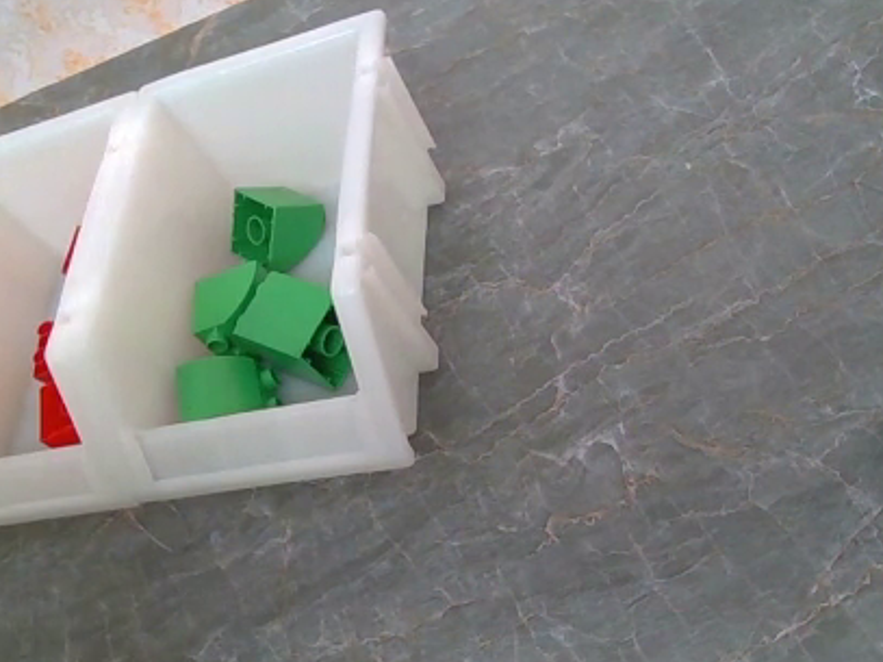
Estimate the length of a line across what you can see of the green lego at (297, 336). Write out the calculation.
True span ≈ 3.7 cm
Edge pixels: (282, 370), (320, 287)
Apparent span = √((320 − 282)² + (370 − 287)²) = 91 px
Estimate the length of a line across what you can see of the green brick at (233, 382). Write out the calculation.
True span ≈ 4.0 cm
Edge pixels: (178, 393), (274, 375)
Apparent span = √((274 − 178)² + (393 − 375)²) = 98 px
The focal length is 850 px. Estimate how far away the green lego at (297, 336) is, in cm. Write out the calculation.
Distance = focal length × true span / apparent span = 850 × 3.7 / 91 = 34.6 cm
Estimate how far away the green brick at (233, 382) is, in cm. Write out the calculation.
Distance = focal length × true span / apparent span = 850 × 4.0 / 98 = 34.7 cm
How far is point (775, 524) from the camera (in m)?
0.273
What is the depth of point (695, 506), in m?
0.285
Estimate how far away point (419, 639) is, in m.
0.299
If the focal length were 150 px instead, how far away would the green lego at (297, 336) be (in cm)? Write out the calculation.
Distance = focal length × true span / apparent span = 150 × 3.7 / 91 = 6.1 cm
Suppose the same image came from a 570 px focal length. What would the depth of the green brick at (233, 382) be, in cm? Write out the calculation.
Distance = focal length × true span / apparent span = 570 × 4.0 / 98 = 23.3 cm
